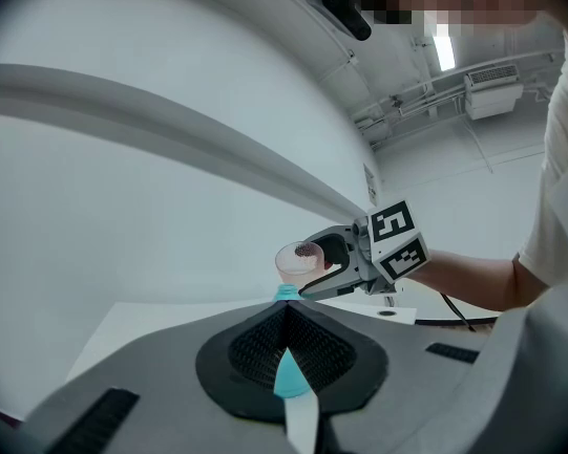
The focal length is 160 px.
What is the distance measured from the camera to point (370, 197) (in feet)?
6.047

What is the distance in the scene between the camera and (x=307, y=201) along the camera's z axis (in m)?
1.172

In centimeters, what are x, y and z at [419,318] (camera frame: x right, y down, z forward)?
(195.8, 133.9, 169.4)

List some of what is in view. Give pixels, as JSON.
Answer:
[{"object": "strip light", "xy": [442, 49]}, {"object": "plain pale wall", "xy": [107, 219]}]

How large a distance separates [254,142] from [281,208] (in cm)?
42.5

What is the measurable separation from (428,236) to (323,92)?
7.986 ft

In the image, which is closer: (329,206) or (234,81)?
(234,81)

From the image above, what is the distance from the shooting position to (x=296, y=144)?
933 millimetres

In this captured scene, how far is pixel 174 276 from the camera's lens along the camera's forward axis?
534 millimetres

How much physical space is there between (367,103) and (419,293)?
9.339 feet

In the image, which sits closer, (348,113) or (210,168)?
(210,168)

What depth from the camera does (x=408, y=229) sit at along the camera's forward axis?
149mm

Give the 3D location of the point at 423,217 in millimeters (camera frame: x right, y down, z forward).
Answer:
(2120, -134, 1945)

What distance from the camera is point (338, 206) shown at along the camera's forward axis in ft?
4.790

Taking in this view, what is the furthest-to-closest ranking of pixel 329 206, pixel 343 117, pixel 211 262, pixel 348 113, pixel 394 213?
pixel 348 113, pixel 343 117, pixel 329 206, pixel 211 262, pixel 394 213

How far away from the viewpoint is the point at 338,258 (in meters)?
0.281

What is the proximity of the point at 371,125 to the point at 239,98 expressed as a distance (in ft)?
7.888

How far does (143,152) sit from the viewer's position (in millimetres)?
494
